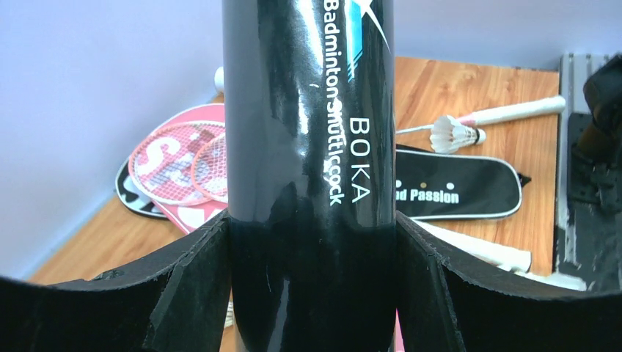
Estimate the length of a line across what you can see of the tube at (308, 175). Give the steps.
Actual size ≈ 5.8 cm
Edges: (228, 177), (394, 174)
Size in the image = √((394 - 228)² + (177 - 174)²) = 166 px
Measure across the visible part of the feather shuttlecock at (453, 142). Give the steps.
Actual size ≈ 5.0 cm
Edges: (449, 153), (462, 124)
Size in the image = √((462 - 449)² + (153 - 124)²) = 32 px
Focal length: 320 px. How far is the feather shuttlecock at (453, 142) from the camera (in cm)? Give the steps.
Distance from the camera = focal length × actual size / size in the image = 320 × 5.0 / 32 = 50.0 cm
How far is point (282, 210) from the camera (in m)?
0.100
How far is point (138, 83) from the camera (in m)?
0.617
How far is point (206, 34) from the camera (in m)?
0.732
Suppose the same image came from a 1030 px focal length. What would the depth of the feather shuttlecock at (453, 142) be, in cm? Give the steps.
Distance from the camera = focal length × actual size / size in the image = 1030 × 5.0 / 32 = 160.9 cm
